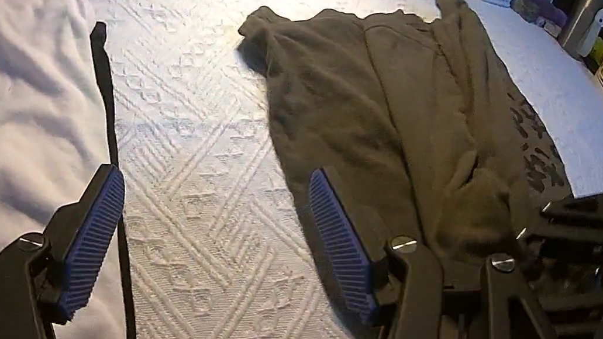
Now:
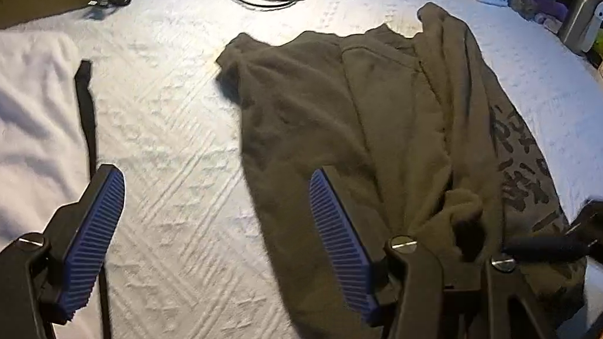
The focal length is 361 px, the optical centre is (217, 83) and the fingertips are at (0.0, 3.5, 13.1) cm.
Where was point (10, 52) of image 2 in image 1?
[20, 5]
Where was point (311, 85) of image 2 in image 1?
[336, 59]
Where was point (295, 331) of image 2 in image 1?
[334, 312]
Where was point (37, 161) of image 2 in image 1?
[48, 120]
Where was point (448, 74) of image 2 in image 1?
[466, 59]
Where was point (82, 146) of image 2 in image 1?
[100, 106]
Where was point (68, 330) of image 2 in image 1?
[87, 317]
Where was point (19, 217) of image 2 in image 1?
[26, 182]
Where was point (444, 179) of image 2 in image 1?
[468, 158]
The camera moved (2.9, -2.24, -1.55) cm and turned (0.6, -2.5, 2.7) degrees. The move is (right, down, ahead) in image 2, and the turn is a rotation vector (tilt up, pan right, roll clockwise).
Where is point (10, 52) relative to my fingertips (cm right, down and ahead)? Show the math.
Same point in image 1: (20, 5)
Lens distortion: too large to triangulate
Estimated depth ≈ 25.0 cm
Right of the camera ≈ -16.4 cm
Down from the camera ≈ -2.4 cm
From the fingertips = (right, down, depth) - fingertips = (-16.4, -2.4, 25.0) - (0.0, 3.5, 13.1) = (-16.4, -5.9, 11.9) cm
Between the fingers? no
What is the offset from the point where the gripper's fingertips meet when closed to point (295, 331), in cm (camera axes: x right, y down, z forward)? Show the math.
Same point in image 1: (334, 312)
Lens distortion: too large to triangulate
Estimated depth ≈ 16.2 cm
Right of the camera ≈ 4.3 cm
Down from the camera ≈ 13.8 cm
From the fingertips = (right, down, depth) - fingertips = (4.3, 13.8, 16.2) - (0.0, 3.5, 13.1) = (4.3, 10.3, 3.1) cm
Between the fingers? no
